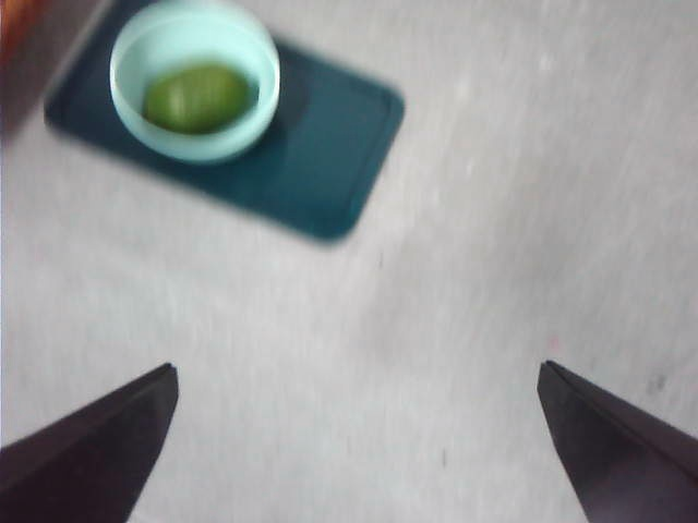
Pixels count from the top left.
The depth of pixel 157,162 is 403 mm.
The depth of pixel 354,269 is 407 mm.
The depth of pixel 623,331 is 424 mm.
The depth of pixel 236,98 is 375 mm.
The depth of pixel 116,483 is 98 mm.
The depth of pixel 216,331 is 382 mm.
